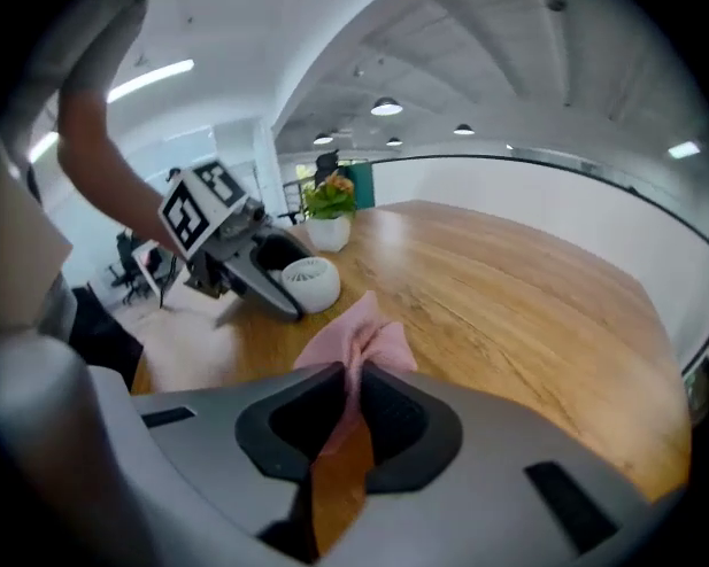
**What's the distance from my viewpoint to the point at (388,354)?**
4.5 inches

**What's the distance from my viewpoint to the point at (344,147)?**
177.8 inches

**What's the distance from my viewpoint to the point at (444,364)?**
5.3 inches

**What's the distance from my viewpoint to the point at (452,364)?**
5.2 inches

